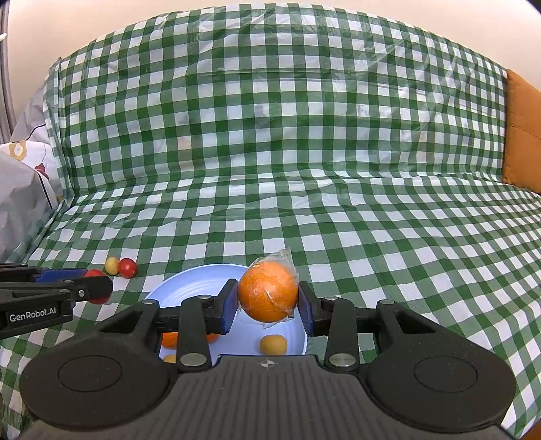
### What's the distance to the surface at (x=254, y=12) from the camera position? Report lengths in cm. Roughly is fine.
Approximately 44cm

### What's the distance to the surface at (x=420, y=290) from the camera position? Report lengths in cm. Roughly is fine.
Approximately 31cm

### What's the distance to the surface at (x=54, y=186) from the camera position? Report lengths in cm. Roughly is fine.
Approximately 47cm

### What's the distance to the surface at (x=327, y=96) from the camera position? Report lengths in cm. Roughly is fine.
Approximately 52cm

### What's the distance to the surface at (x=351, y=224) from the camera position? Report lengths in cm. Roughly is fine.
Approximately 43cm

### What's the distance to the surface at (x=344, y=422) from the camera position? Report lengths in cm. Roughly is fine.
Approximately 4cm

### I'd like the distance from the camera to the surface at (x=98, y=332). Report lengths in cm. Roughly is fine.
Approximately 6cm

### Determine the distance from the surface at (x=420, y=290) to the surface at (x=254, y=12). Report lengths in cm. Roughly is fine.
Approximately 66cm

